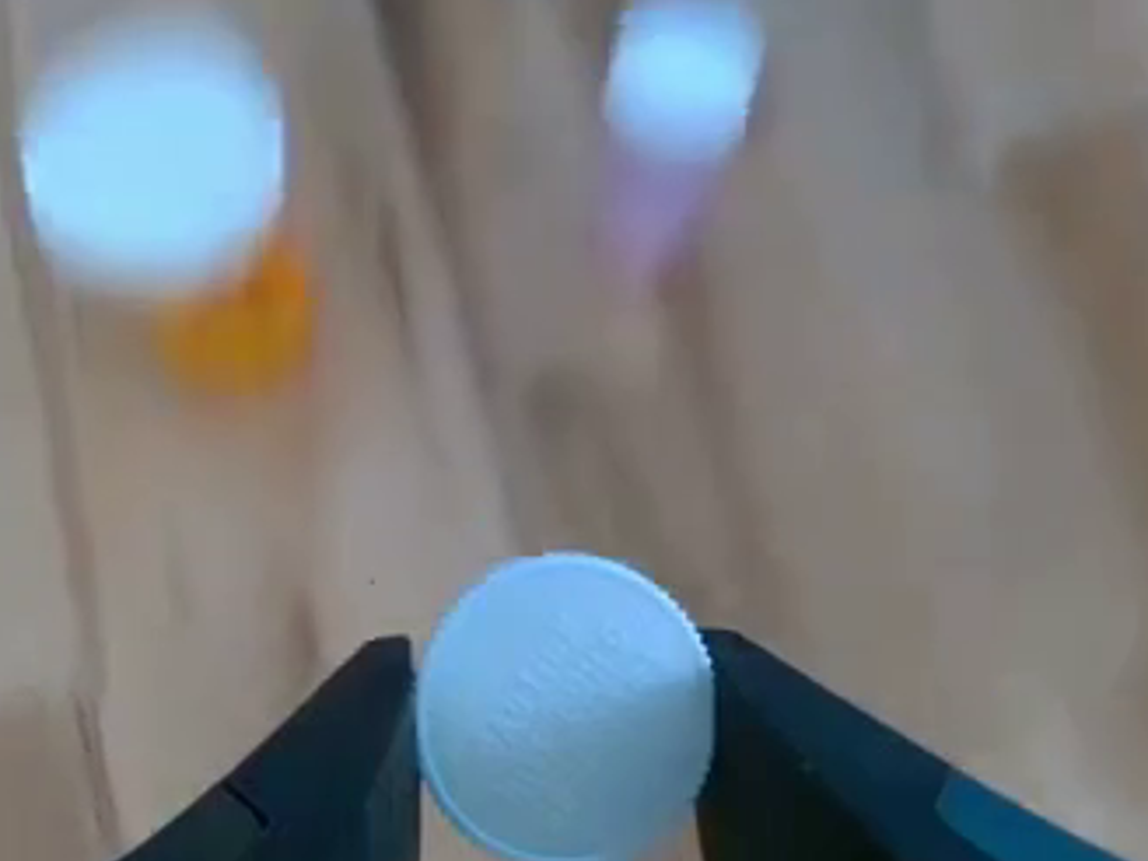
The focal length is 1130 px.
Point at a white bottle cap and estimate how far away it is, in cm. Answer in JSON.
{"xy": [691, 36], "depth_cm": 20.2}
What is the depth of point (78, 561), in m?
0.24
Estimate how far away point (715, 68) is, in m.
0.20
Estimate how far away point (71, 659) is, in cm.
23.8
